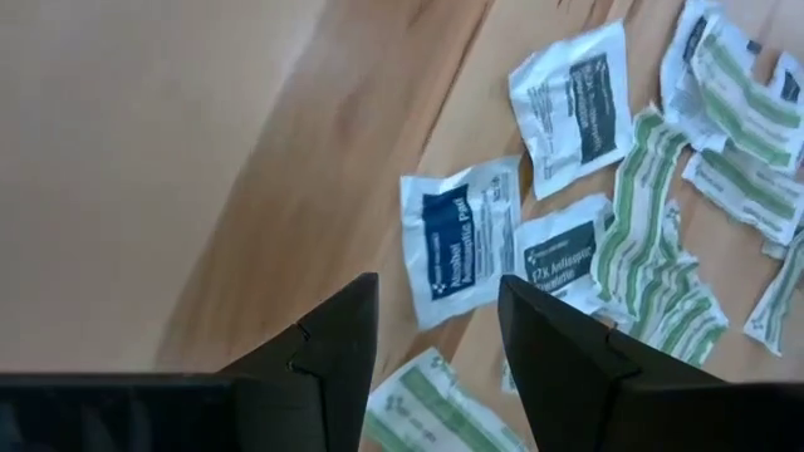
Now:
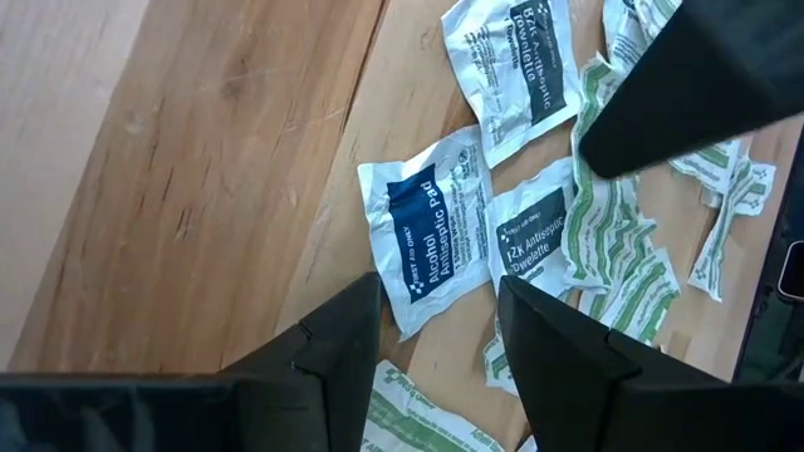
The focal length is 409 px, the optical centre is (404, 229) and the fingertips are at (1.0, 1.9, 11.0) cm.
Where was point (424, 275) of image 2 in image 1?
[446, 278]
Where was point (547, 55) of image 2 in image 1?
[601, 105]
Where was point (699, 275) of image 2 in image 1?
[755, 325]
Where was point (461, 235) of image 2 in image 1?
[486, 249]
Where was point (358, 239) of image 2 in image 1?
[397, 237]
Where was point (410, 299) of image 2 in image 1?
[431, 297]
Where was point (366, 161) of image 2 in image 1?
[409, 174]
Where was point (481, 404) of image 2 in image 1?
[509, 405]
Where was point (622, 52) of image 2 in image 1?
[677, 103]
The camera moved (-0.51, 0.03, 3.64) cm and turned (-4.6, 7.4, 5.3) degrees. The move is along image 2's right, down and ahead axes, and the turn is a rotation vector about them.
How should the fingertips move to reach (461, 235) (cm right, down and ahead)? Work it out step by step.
Match in image 1: (486, 249)
Lens distortion: small
Without the rotation = (486, 249) rotated by (4.6, -7.4, -5.3) degrees = (432, 211)
Shift in x = 432 - 461 = -29 px
Pixels from centre = 432 - 404 = 28 px
Depth = (focal length · move right - pixels from centre · move ahead) / shift = (409 · (-0.51) - 28 · 3.64) / (-29) = (-208.59 - 101.92) / (-29) = -310.51 / (-29) = 10.7 cm
Right of the camera = (x - centre x) · depth / focal length = (461 - 404) · 10.7 / 409 = 1.5 cm
Down from the camera = (y - centre y) · depth / focal length = (235 - 229) · 10.7 / 409 = 0.2 cm
Offset = (right, down, depth) - fingertips = (1.5, 0.2, 10.7) - (1.0, 1.9, 11.0) = (0.5, -1.7, -0.3) cm
If I closed now, would that point be between the fingertips? maybe
